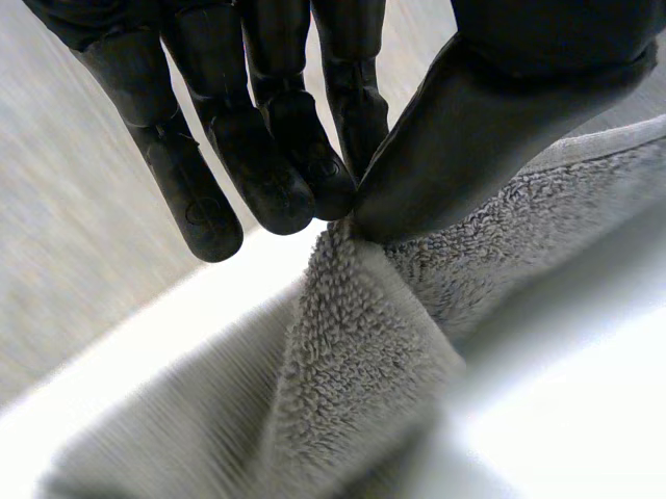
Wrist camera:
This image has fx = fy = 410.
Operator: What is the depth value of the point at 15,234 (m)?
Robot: It's roughly 0.466 m from the lens.
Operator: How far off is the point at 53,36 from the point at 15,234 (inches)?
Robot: Close to 9.5 in.
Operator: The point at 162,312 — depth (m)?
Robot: Approximately 0.502 m.
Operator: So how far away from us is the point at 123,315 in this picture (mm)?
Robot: Depth: 535 mm.
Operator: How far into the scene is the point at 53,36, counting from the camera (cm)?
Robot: Estimated at 48.4 cm.
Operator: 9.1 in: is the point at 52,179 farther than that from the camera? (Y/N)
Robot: Y
